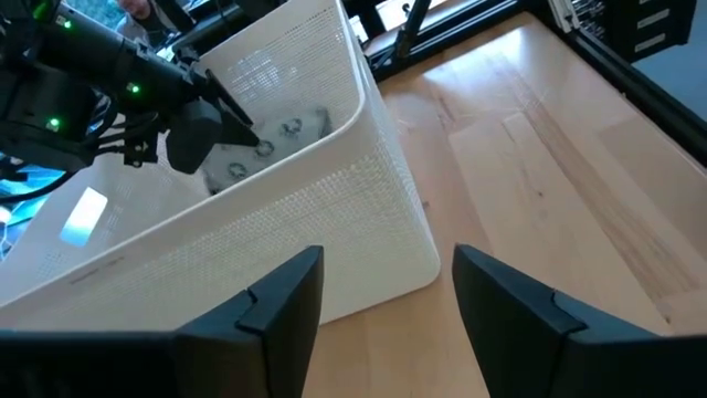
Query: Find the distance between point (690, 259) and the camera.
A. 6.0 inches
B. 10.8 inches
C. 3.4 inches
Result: B. 10.8 inches
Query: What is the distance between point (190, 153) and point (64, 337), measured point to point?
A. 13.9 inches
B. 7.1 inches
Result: A. 13.9 inches
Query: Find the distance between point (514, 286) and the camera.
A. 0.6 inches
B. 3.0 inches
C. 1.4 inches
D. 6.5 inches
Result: B. 3.0 inches
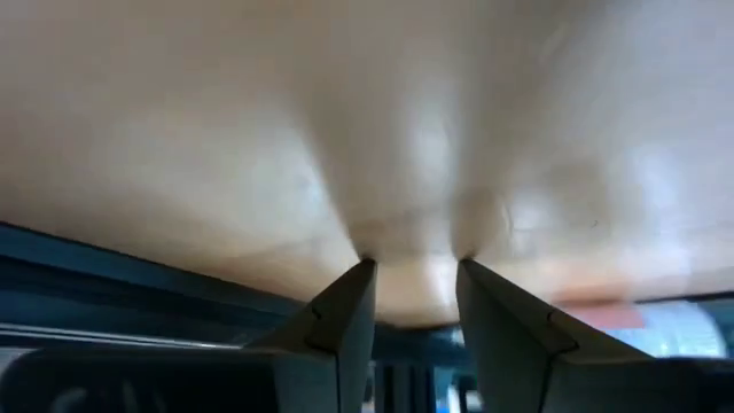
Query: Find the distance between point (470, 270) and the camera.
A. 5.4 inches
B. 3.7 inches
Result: B. 3.7 inches
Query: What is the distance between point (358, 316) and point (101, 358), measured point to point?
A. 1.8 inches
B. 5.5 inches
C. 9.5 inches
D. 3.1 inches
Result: A. 1.8 inches
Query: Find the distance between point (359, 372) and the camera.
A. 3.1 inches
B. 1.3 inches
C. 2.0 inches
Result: A. 3.1 inches
